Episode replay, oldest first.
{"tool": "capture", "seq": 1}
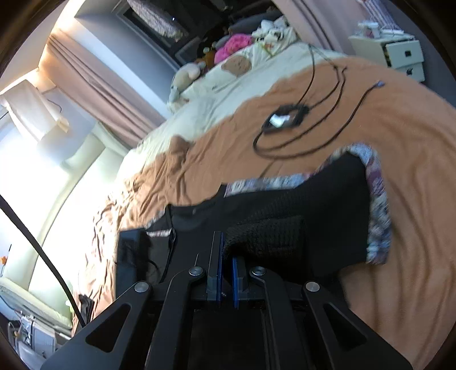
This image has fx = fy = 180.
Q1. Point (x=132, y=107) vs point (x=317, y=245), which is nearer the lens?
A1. point (x=317, y=245)

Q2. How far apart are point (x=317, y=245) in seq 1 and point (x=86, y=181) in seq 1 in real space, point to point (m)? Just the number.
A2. 1.481

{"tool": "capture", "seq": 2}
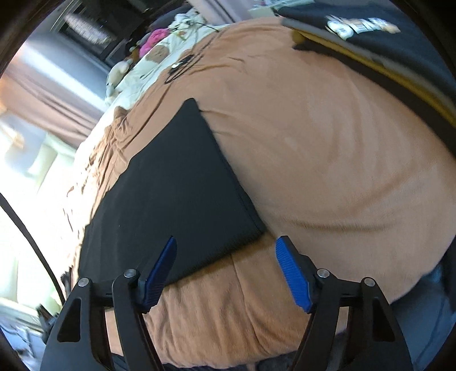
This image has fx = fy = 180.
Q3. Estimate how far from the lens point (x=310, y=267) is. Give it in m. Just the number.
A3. 0.079

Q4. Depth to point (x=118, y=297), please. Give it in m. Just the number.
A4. 0.053

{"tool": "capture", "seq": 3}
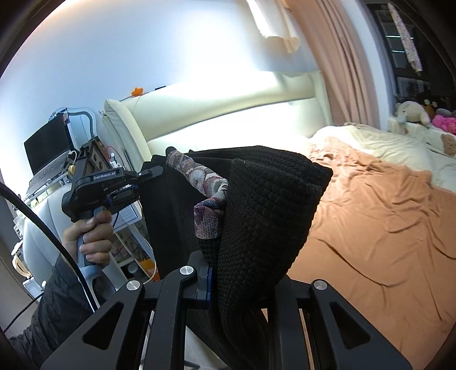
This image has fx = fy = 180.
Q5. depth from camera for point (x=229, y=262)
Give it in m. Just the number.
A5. 0.074

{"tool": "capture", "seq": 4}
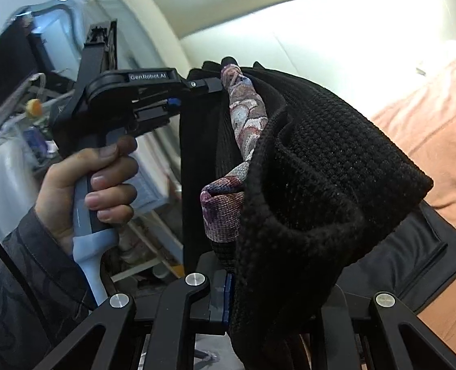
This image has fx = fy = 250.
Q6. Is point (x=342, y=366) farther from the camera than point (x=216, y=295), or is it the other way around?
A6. point (x=216, y=295)

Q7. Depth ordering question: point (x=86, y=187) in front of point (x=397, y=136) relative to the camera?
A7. Yes

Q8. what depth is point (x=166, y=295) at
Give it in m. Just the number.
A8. 0.074

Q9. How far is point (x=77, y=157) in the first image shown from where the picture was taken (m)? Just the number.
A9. 1.074

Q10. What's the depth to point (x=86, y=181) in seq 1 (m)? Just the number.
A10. 1.070

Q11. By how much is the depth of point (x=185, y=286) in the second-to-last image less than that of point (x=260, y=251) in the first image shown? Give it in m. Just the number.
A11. 0.023

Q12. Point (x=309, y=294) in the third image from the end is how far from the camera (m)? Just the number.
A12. 0.061

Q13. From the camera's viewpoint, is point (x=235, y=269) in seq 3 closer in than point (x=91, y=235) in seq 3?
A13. Yes

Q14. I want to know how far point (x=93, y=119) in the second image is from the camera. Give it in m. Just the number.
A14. 1.250

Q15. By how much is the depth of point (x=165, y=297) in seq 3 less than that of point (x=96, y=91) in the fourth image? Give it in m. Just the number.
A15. 0.097

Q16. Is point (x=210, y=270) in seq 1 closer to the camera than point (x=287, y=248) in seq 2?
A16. Yes

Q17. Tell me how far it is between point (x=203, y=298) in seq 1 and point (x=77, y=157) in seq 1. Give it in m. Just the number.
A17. 1.594

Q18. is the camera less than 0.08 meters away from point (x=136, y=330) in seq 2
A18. Yes

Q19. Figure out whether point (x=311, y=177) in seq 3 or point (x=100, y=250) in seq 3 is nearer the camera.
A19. point (x=311, y=177) in seq 3

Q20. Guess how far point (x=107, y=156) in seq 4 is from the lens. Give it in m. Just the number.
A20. 0.186

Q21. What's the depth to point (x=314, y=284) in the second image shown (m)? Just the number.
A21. 0.066

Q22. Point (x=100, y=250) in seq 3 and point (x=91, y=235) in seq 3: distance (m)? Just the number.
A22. 0.025

